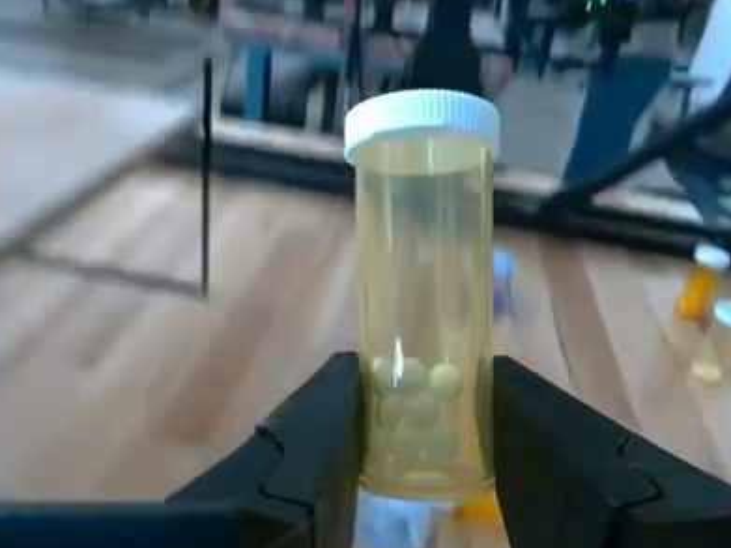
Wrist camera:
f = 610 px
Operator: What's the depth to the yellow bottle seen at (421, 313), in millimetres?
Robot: 108 millimetres.
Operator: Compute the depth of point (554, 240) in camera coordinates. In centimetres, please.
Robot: 64.1 centimetres.
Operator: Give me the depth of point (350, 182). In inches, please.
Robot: 26.0 inches.
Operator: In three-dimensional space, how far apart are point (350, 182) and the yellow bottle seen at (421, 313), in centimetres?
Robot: 56.3 centimetres.
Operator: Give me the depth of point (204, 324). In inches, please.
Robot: 17.3 inches.
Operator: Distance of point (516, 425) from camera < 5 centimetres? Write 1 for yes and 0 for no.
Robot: 0
